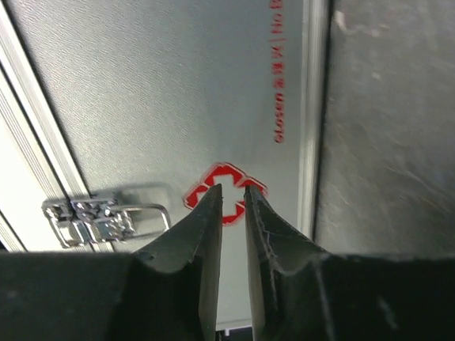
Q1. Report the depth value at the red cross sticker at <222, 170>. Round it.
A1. 0.16m

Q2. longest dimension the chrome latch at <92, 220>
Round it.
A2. 0.05m

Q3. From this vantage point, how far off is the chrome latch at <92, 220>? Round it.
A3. 0.16m

